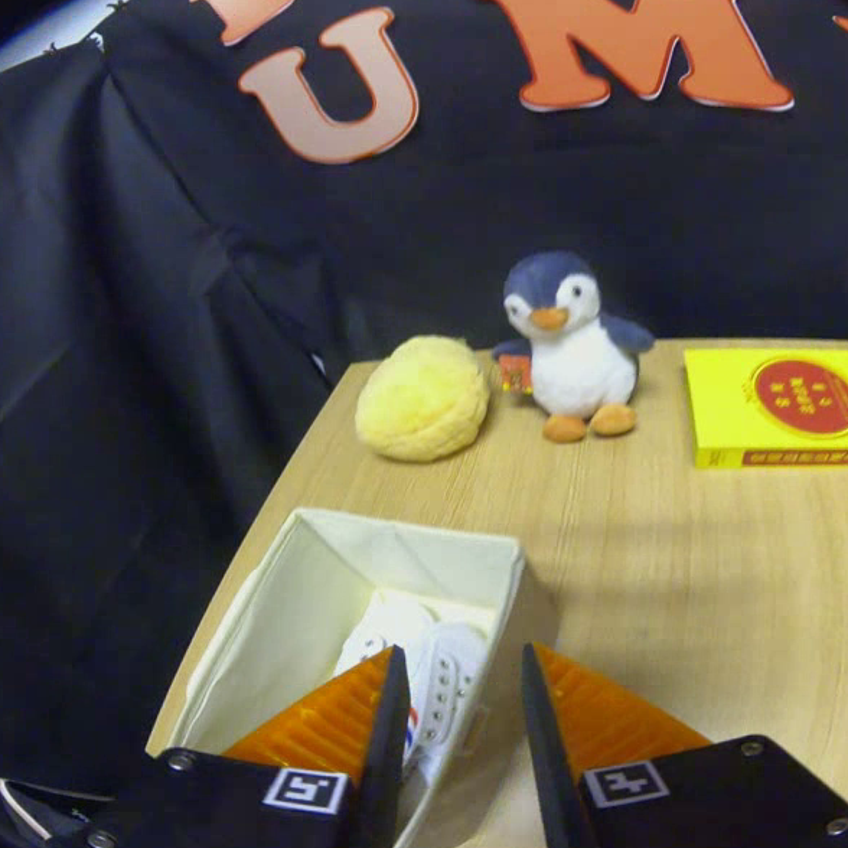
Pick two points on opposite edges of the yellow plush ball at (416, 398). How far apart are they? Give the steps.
Real size ≈ 14.2 cm
Opposite edges: (363, 389), (488, 410)
Size in pixels = sqrt((488 - 363)^2 + (410 - 389)^2) = 127 px
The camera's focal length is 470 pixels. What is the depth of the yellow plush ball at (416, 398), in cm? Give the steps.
Distance = focal length * real size / size in pixels = 470 * 14.2 / 127 = 52.6 cm
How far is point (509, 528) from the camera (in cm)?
46.3
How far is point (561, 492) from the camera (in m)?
0.472
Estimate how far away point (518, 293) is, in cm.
43.4
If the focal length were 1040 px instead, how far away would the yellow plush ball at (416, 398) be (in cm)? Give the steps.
Distance = focal length * real size / size in pixels = 1040 * 14.2 / 127 = 116.3 cm
